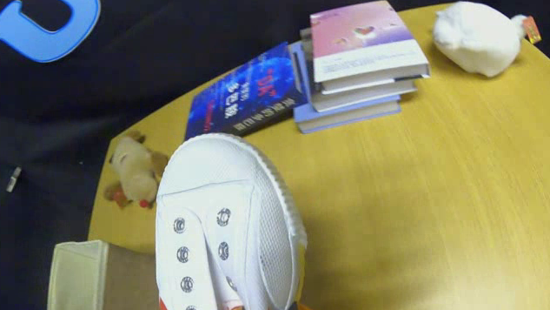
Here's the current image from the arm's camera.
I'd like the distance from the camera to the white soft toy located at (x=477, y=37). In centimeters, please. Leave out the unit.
30.4
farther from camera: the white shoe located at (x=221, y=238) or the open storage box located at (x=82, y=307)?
open storage box
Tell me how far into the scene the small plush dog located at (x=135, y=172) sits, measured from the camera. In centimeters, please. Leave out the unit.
55.8
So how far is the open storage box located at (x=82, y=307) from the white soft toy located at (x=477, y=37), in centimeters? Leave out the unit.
83.0
